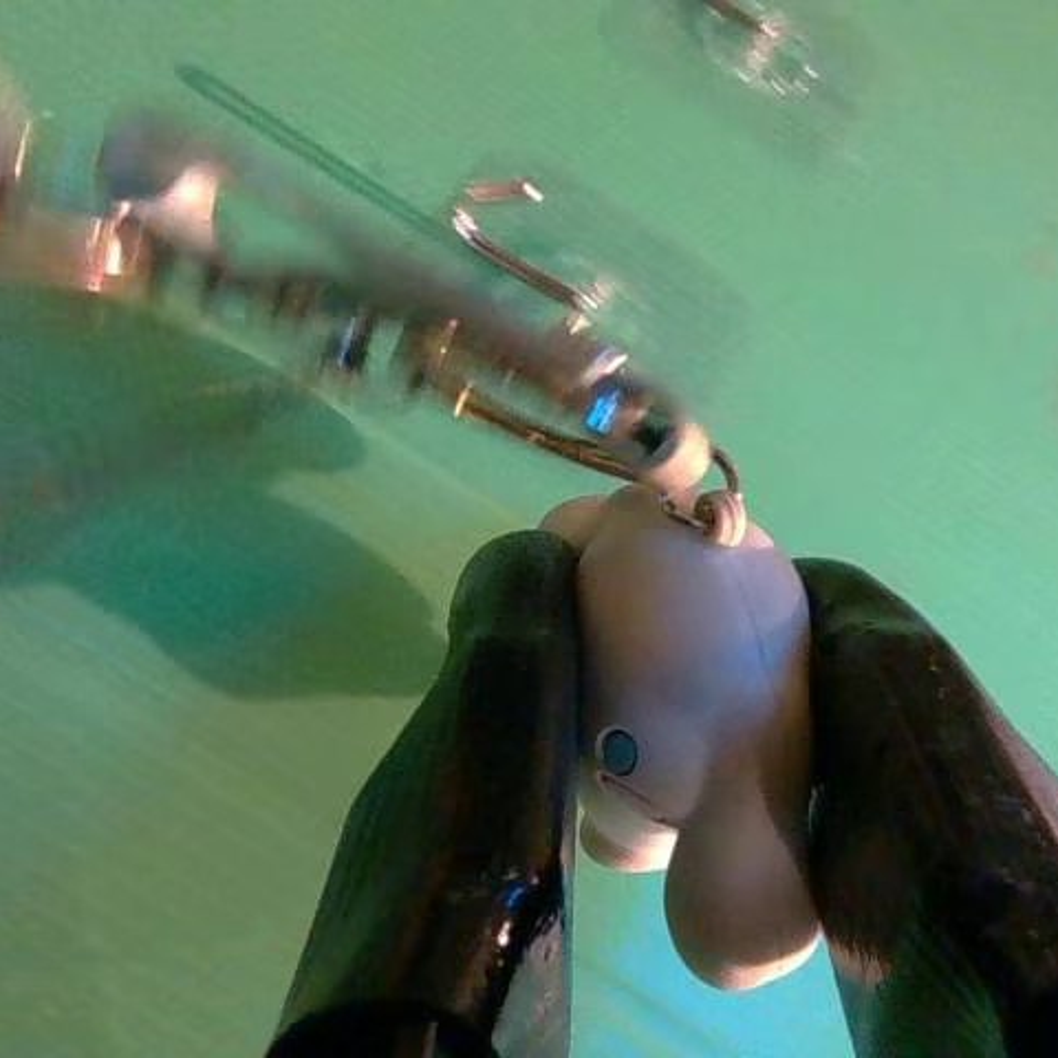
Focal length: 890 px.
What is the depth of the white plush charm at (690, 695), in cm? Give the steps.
True span ≈ 4.4 cm
Edge pixels: (670, 518), (723, 987)
Span in pixels = √((723 − 670)² + (987 − 518)²) = 472 px
Distance = focal length × true span ÷ span in pixels = 890 × 4.4 ÷ 472 = 8.3 cm
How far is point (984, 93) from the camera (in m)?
0.231
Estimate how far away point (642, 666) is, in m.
0.082
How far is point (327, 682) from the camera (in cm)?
12.0
